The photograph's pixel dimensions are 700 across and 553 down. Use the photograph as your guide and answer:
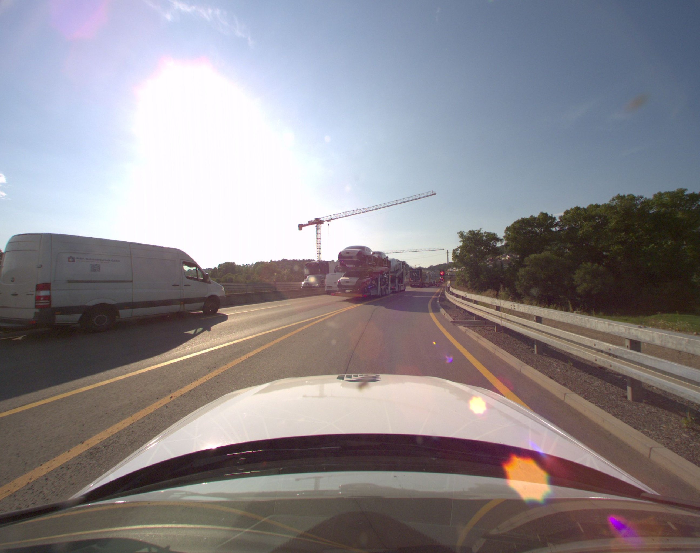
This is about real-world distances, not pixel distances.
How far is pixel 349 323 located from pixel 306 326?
4.57 feet

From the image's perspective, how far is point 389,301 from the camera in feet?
56.6

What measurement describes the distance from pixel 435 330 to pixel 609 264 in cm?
10346

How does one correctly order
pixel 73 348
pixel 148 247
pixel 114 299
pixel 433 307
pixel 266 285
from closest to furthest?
pixel 73 348, pixel 114 299, pixel 148 247, pixel 433 307, pixel 266 285

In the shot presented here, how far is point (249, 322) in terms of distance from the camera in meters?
8.88

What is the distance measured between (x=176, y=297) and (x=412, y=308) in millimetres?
9999

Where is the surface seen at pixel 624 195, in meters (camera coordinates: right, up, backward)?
(70.15, 20.30, -68.17)

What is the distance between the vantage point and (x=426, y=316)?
1030 cm

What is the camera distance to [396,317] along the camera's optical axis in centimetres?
1010

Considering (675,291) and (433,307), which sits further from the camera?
(675,291)

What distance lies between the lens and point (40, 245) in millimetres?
6155

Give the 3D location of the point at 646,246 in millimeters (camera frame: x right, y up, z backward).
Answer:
(70370, 6634, -63103)

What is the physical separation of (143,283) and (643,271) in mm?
100012

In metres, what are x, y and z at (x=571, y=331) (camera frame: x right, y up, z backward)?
(3.23, -0.84, -3.90)

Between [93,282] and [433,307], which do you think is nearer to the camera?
[93,282]

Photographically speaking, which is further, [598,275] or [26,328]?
[598,275]

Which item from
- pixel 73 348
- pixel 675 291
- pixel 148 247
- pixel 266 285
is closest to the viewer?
pixel 73 348

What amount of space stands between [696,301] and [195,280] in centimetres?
9417

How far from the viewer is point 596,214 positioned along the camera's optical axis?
246 feet

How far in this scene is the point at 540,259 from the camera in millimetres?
79325

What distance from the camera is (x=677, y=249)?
60.0 m

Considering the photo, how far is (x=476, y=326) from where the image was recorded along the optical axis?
788cm

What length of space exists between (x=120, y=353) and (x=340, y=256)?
1276 centimetres
